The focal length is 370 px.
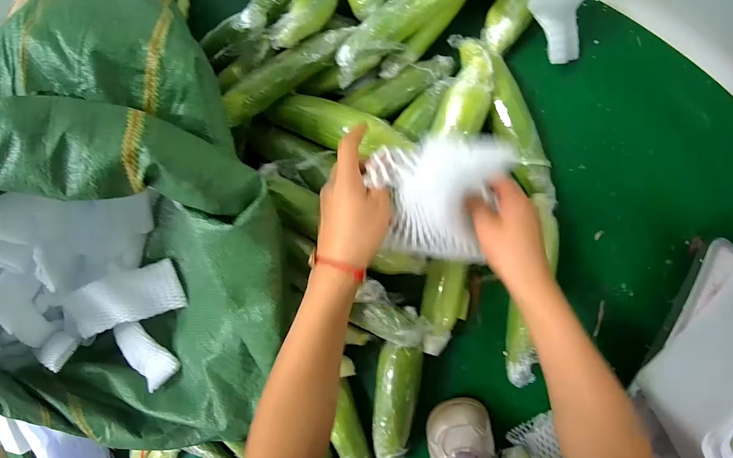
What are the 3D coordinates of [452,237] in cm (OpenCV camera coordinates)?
(8.0, 0.8, 34.0)

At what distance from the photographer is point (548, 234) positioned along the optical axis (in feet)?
1.338

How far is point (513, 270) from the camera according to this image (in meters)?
0.305

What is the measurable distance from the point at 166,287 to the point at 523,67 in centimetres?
59.9

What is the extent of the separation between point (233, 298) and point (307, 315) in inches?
3.17

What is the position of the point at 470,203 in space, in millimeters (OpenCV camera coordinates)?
(97, -24, 336)

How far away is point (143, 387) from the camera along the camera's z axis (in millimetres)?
441

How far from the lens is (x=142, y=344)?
1.482 ft

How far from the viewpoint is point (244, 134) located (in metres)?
0.541

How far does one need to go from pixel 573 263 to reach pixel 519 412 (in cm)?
23.8

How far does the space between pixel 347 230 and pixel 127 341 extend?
1.333 ft

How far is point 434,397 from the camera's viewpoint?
49.4cm

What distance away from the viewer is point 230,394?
40.6 cm

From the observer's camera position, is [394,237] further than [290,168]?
No

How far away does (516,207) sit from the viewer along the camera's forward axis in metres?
0.320

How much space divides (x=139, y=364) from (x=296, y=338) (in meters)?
0.340

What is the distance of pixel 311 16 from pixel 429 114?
0.201 m

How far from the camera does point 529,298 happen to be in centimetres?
29.8

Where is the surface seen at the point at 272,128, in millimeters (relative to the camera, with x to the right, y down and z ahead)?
(-130, -136, 481)
